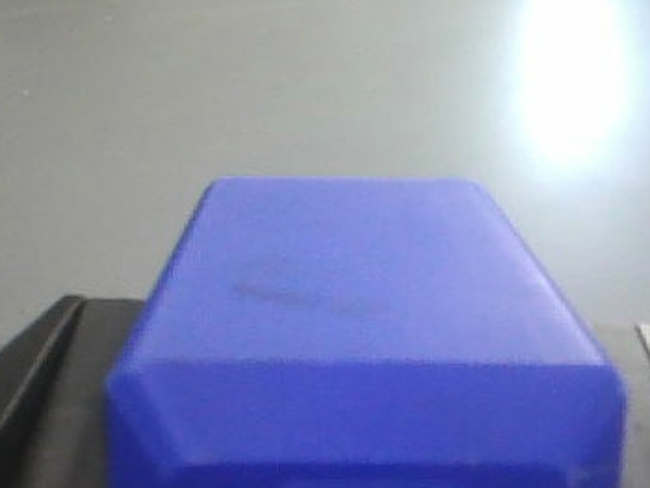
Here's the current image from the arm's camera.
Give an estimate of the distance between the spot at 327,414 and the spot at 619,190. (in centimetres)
177cm

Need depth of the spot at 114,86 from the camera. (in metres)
2.13m

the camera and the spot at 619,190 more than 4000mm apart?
no

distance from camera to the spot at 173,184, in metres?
1.81m

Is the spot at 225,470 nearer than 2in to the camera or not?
no

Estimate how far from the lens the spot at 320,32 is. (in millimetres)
2308mm

